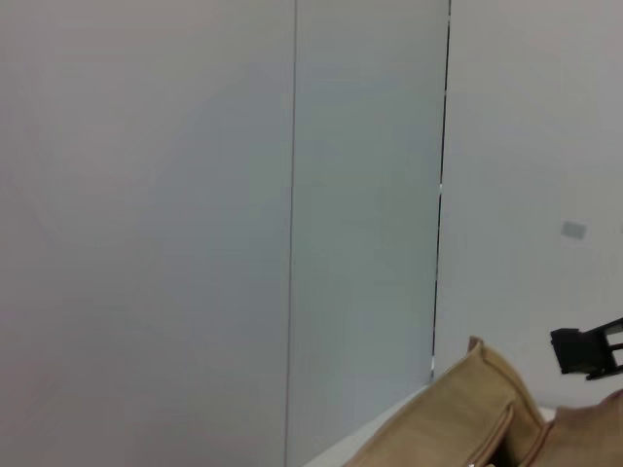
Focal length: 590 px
- Determine whether the point at (95, 162) or the point at (296, 253) is closer to the camera.
A: the point at (95, 162)
B: the point at (296, 253)
- A
- What's the straight distance from the point at (296, 253) over to the point at (421, 233)?
A: 0.186 meters
B: 0.332 meters
C: 0.591 meters
- B
- How far away from the viewer does the point at (24, 270) sit?
A: 0.837 meters
B: 0.406 meters
C: 0.583 meters
D: 0.283 meters
- B
- Does the point at (561, 260) fall at a range of less than 2 meters from the camera?
A: No
B: Yes
- B
- How far are the point at (561, 260) and the point at (95, 162) from each other?
A: 1.385 meters
B: 0.354 meters
C: 0.179 meters
D: 0.700 meters
- D
- Which one is deeper in the image, the point at (470, 178) or the point at (27, 49)?
A: the point at (27, 49)
B: the point at (470, 178)
- B
- how far away is the point at (421, 233) from the camera in this shot
A: 1.365 meters
B: 0.929 meters
- B
- What's the spatial distance between the point at (24, 270) and the point at (470, 178)?
A: 0.332 meters
B: 0.154 meters
C: 0.716 meters
- C
